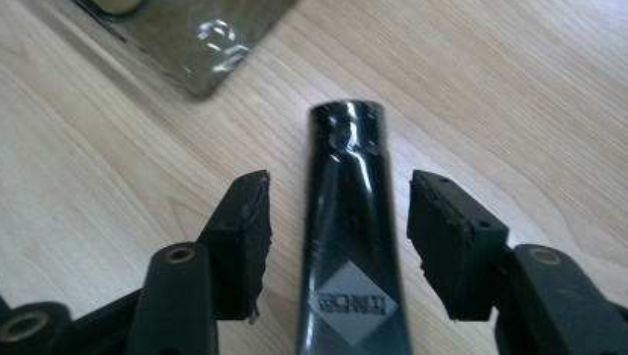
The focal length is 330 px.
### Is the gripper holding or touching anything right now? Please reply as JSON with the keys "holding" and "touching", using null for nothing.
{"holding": null, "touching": null}

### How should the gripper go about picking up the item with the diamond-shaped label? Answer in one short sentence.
Close the jaws gently and evenly on both of its sides, since its shiny surface could be slippery.

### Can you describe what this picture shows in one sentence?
Two black gripper jaws are open on either side of a glossy black tube-like item with a silver diamond label, on a light wood-grain surface with part of a see-through brownish container in the top left corner.

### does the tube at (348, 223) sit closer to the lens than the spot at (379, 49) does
yep

